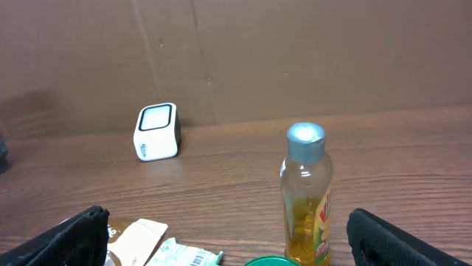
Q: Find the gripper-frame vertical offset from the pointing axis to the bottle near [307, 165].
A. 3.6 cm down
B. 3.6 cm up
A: A. 3.6 cm down
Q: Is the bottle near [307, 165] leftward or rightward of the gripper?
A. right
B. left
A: A. right
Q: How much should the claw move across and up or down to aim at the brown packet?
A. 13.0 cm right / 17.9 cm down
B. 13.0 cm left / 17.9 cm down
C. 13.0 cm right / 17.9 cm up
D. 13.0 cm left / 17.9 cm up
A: B. 13.0 cm left / 17.9 cm down
